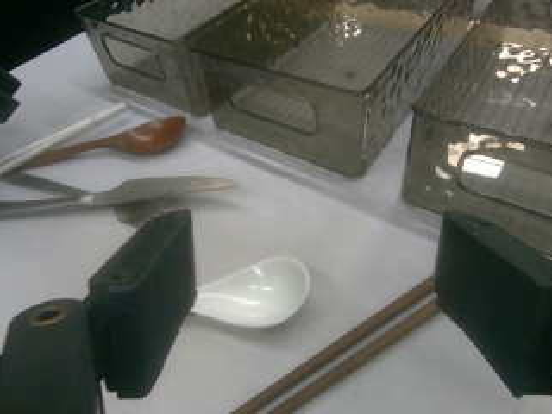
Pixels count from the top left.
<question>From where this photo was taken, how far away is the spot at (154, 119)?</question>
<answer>roughly 36.9cm</answer>
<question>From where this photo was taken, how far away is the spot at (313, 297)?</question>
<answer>roughly 22.7cm</answer>
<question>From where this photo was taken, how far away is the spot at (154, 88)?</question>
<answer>roughly 37.2cm</answer>
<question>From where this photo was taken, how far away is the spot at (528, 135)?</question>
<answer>roughly 29.4cm</answer>
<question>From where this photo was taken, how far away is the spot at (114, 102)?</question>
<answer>roughly 39.9cm</answer>
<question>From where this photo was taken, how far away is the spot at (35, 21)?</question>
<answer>roughly 62.1cm</answer>
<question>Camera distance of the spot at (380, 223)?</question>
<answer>roughly 25.6cm</answer>
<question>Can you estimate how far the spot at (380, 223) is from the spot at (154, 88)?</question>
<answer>roughly 25.8cm</answer>
